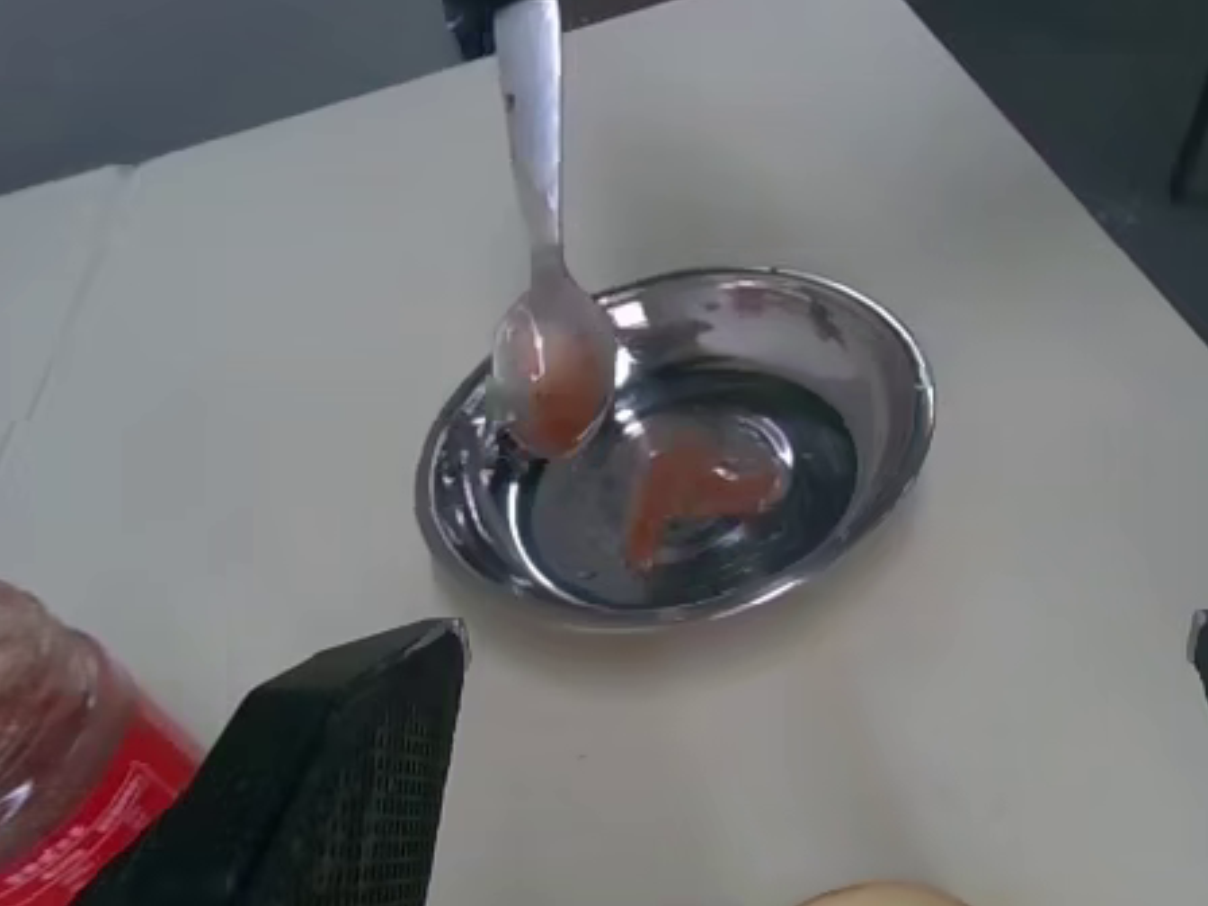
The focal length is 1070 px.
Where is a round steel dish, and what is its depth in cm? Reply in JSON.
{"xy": [788, 359], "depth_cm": 31.1}
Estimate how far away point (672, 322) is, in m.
0.318
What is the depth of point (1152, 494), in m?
0.264
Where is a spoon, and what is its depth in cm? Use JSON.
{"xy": [556, 346], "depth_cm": 24.5}
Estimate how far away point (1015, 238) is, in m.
0.348
